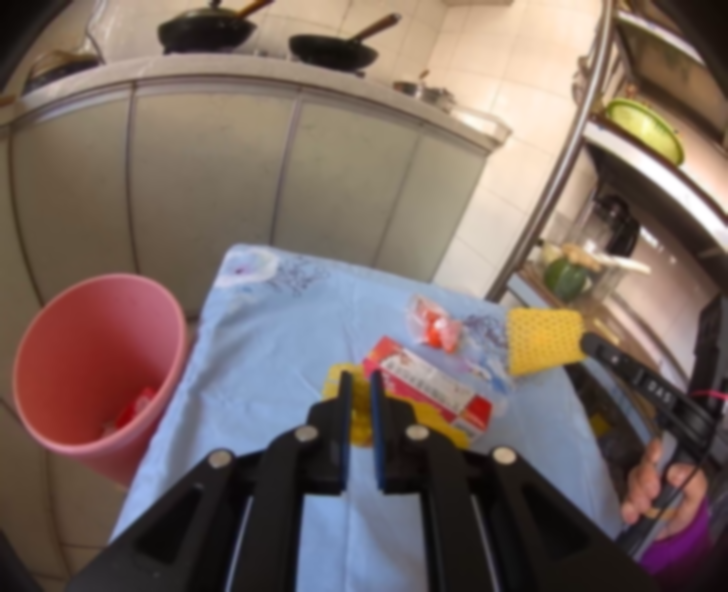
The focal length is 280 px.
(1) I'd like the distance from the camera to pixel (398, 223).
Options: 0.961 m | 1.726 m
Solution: 0.961 m
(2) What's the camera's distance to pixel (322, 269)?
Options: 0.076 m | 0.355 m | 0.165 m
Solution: 0.355 m
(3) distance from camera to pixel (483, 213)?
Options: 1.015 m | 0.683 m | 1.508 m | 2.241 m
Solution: 1.015 m
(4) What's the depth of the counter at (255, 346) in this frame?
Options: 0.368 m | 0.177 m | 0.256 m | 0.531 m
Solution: 0.256 m
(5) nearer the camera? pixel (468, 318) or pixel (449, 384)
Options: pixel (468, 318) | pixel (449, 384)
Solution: pixel (449, 384)
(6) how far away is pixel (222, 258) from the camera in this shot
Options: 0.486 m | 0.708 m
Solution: 0.708 m
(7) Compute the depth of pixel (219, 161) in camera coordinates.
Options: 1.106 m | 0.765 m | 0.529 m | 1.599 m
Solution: 0.529 m
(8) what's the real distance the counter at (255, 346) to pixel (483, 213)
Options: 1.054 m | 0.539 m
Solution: 1.054 m
